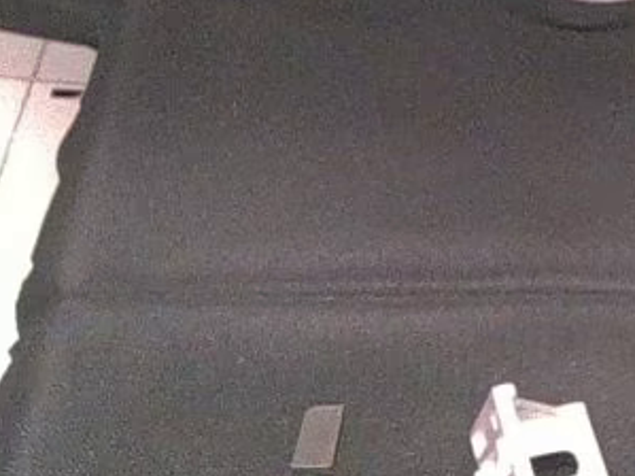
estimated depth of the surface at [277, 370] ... 0.281 m
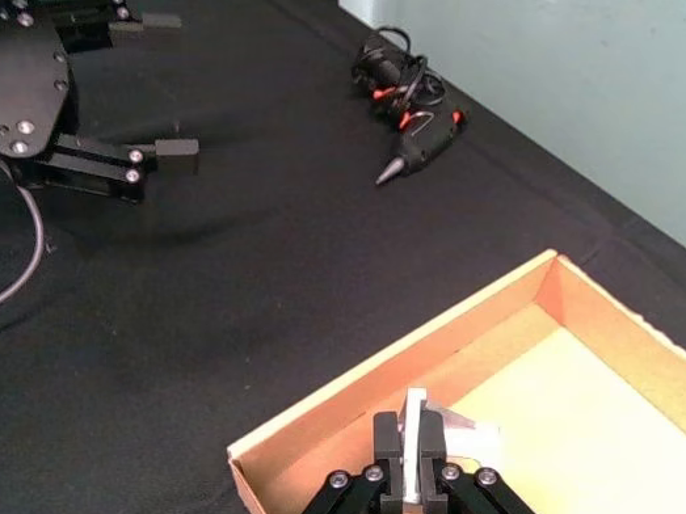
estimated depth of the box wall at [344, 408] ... 0.233 m
